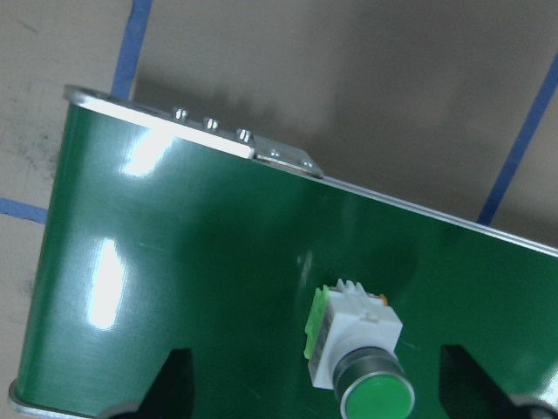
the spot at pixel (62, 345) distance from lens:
19.1 cm
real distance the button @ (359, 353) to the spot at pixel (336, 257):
4.4 cm
